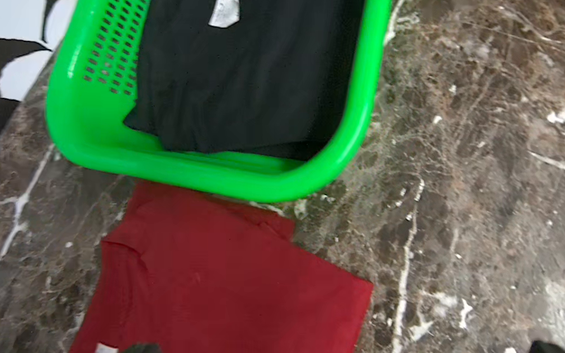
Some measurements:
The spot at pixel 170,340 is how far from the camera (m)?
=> 0.347 m from the camera.
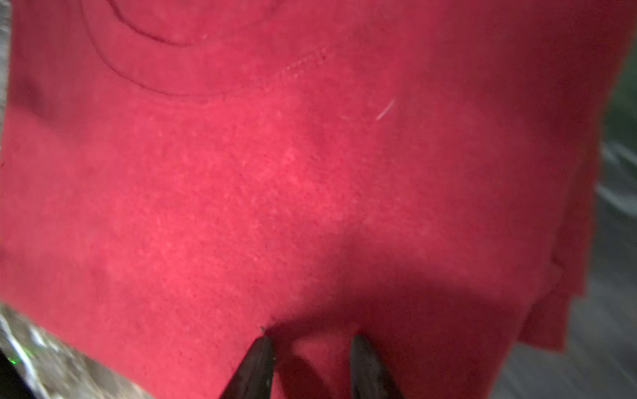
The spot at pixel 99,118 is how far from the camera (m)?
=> 0.119 m from the camera.
